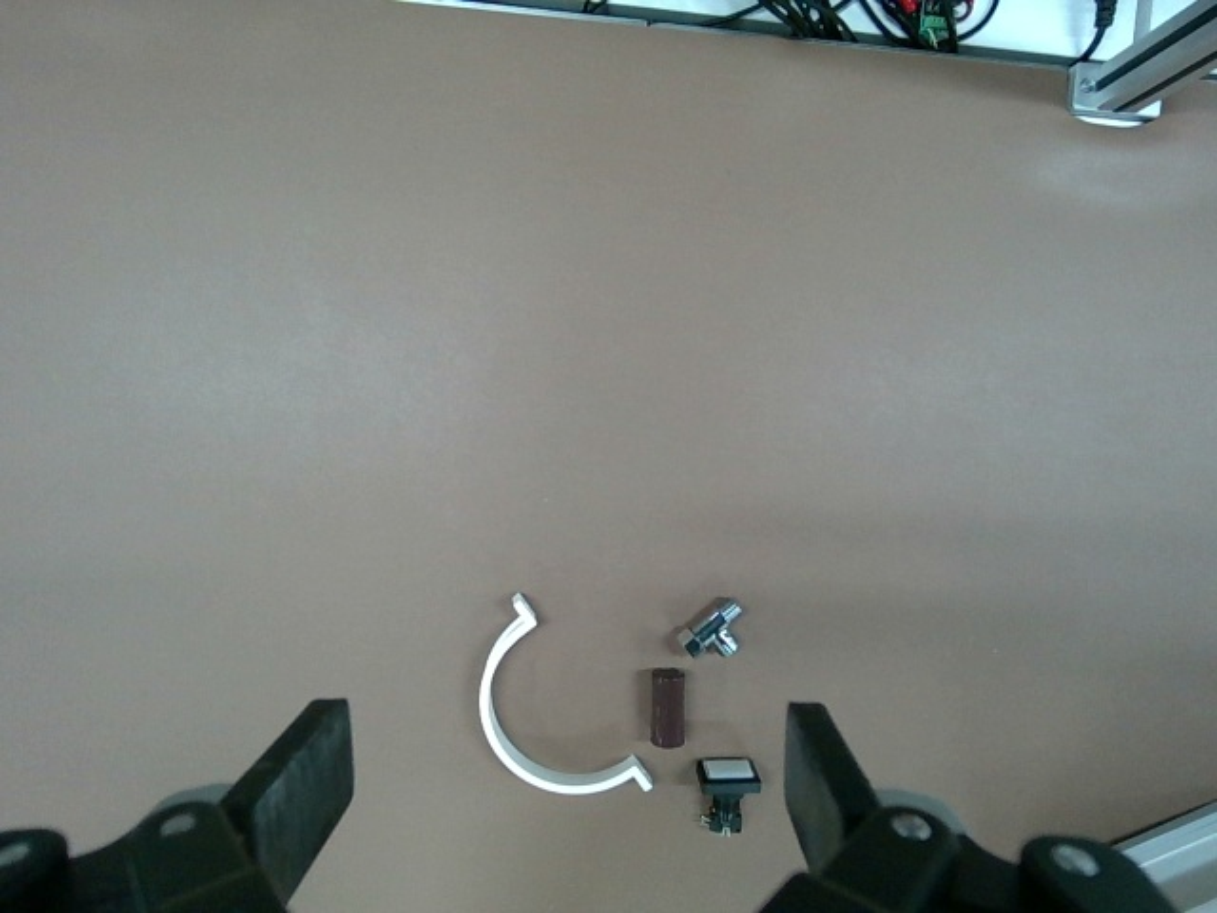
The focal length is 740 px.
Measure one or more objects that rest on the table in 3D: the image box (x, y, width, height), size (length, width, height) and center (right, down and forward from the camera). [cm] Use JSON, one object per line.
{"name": "white curved plastic handle", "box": [479, 593, 173, 202], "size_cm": [19.4, 9.4, 2.0], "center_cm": [-5.6, 22.2, 62.5]}
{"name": "dark brown cylinder", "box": [650, 668, 35, 81], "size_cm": [6.6, 2.4, 2.2], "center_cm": [5.0, 21.4, 63.0]}

